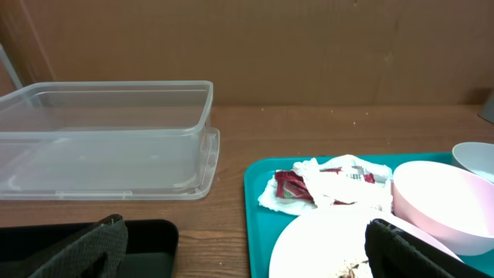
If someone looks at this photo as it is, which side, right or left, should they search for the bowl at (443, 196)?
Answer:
Right.
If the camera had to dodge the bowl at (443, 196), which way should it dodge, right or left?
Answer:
Left.
